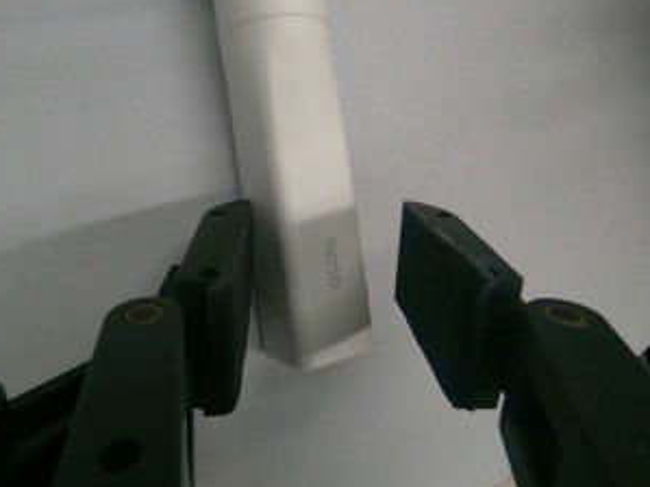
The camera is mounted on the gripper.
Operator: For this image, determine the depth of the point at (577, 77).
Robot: ~18.7 centimeters
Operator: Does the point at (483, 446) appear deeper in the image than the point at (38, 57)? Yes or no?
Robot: Yes
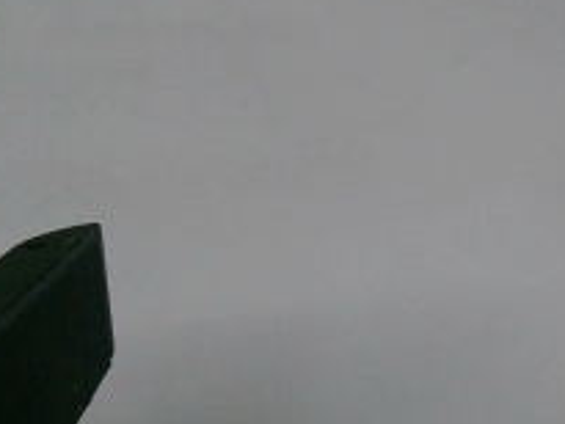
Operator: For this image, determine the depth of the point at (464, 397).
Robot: ~19.1 centimeters
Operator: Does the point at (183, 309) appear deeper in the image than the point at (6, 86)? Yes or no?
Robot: No
